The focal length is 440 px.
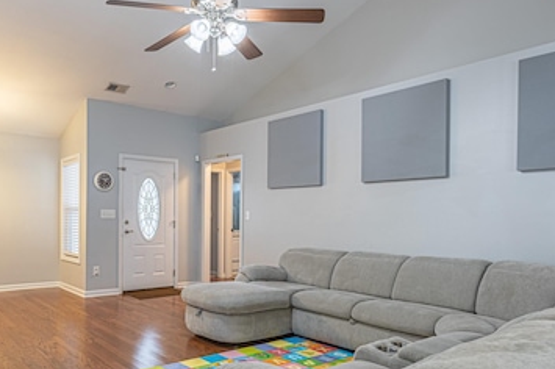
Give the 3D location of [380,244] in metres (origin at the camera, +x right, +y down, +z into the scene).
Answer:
(1.08, 0.67, 4.93)

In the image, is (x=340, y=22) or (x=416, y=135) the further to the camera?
(x=340, y=22)

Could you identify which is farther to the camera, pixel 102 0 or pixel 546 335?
pixel 102 0

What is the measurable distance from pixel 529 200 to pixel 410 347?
7.76 ft

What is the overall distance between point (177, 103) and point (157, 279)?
110 inches

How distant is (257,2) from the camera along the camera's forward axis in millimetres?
4942

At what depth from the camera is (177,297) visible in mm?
6105

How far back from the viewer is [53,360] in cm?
327

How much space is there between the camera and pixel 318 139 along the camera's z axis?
5559 millimetres

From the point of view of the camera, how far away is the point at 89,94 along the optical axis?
603cm

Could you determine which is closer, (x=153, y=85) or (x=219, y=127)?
(x=153, y=85)

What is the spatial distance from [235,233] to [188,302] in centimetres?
446

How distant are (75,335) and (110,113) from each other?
11.6 feet

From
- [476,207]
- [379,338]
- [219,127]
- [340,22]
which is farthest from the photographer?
[219,127]

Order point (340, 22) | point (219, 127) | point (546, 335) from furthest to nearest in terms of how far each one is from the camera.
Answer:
1. point (219, 127)
2. point (340, 22)
3. point (546, 335)

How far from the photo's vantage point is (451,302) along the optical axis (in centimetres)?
386

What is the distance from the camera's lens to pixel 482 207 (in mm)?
4311

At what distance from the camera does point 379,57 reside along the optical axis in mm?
5495

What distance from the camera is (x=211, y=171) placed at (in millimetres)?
7931

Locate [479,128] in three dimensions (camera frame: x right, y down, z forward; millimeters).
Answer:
(1795, -479, 4389)

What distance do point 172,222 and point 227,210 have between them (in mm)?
1553

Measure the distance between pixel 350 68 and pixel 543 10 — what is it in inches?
78.2

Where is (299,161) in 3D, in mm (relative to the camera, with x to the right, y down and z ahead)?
(235, -265, 5729)
